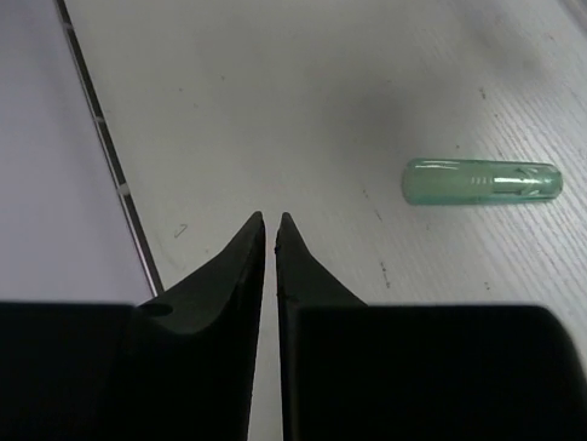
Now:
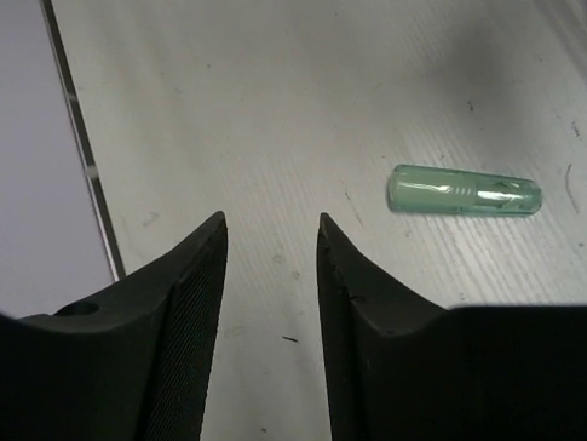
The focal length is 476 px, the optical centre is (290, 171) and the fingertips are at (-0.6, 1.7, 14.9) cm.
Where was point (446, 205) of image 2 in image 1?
[463, 195]
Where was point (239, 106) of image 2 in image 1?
[253, 114]
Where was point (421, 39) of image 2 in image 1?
[428, 31]
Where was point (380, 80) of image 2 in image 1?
[389, 76]
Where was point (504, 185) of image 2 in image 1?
[521, 172]
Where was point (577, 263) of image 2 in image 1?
out of view
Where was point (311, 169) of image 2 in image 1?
[328, 169]
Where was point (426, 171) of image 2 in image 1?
[440, 163]
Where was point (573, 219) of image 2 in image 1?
out of view
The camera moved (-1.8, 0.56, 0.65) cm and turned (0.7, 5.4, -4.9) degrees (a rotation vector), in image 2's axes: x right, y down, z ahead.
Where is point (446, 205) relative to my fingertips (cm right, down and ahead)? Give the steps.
Same point in image 1: (463, 195)
Lens distortion: small
Without the rotation = (463, 195) rotated by (-0.7, -5.4, 4.9) degrees = (411, 212)
Shift in x = 411 - 446 = -35 px
Pixels from centre = 411 - 290 = 121 px
Depth = (focal length * move right - pixels from centre * move ahead) / shift = (476 * (-1.8) - 121 * 0.65) / (-35) = (-856.8 - 78.65) / (-35) = -935.45 / (-35) = 26.7 cm
Right of the camera = (x - centre x) * depth / focal length = (446 - 290) * 26.7 / 476 = 8.8 cm
Down from the camera = (y - centre y) * depth / focal length = (205 - 171) * 26.7 / 476 = 1.9 cm
Offset = (right, down, depth) - fingertips = (8.8, 1.9, 26.7) - (-0.6, 1.7, 14.9) = (9.4, 0.2, 11.8) cm
Would the fingertips close on that exact spot? no
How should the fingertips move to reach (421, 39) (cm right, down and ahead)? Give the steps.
Same point in image 1: (428, 31)
Lens distortion: small
Without the rotation = (428, 31) rotated by (-0.7, -5.4, 4.9) degrees = (391, 51)
Shift in x = 391 - 421 = -30 px
Pixels from centre = 391 - 290 = 101 px
Depth = (focal length * move right - pixels from centre * move ahead) / shift = (476 * (-1.8) - 101 * 0.65) / (-30) = (-856.8 - 65.65) / (-30) = -922.45 / (-30) = 30.7 cm
Right of the camera = (x - centre x) * depth / focal length = (421 - 290) * 30.7 / 476 = 8.4 cm
Down from the camera = (y - centre y) * depth / focal length = (39 - 171) * 30.7 / 476 = -8.5 cm
Offset = (right, down, depth) - fingertips = (8.4, -8.5, 30.7) - (-0.6, 1.7, 14.9) = (9.0, -10.2, 15.8) cm
Would the fingertips close on that exact spot? no
